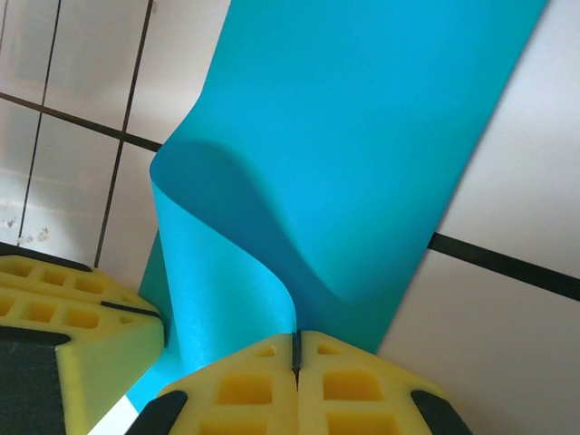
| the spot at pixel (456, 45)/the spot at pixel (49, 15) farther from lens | The spot at pixel (49, 15) |
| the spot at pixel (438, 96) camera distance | 8.1 cm |
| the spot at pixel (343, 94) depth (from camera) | 9.4 cm |
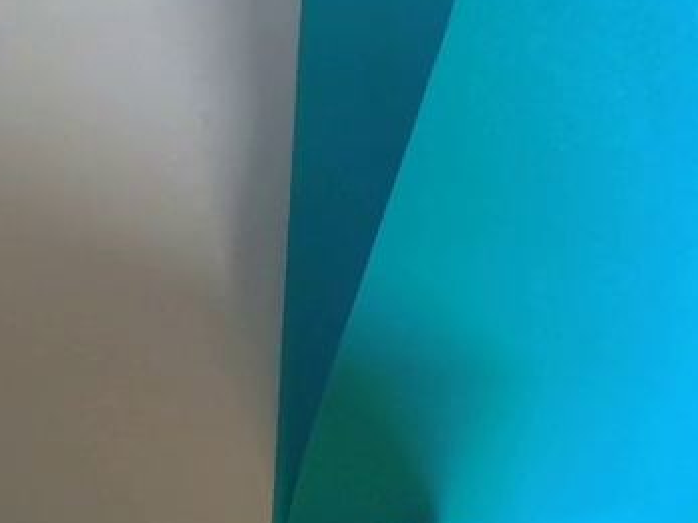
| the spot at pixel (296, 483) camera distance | 8.5 cm |
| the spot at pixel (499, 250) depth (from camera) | 9.0 cm |
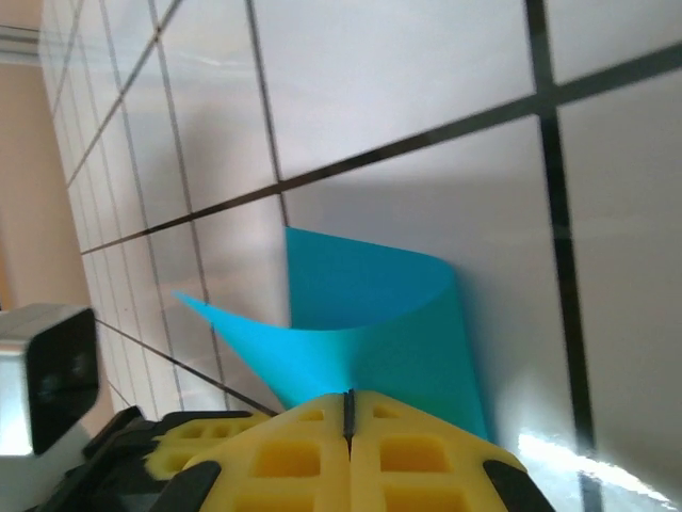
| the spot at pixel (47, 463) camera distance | 15.9 cm |
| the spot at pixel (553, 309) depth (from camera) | 8.5 cm |
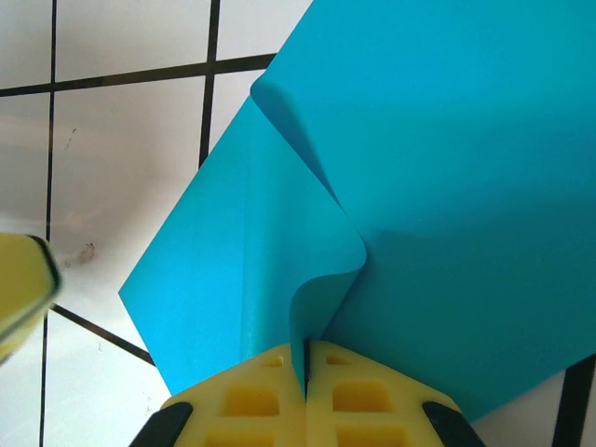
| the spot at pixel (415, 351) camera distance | 7.9 cm |
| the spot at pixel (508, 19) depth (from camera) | 6.8 cm |
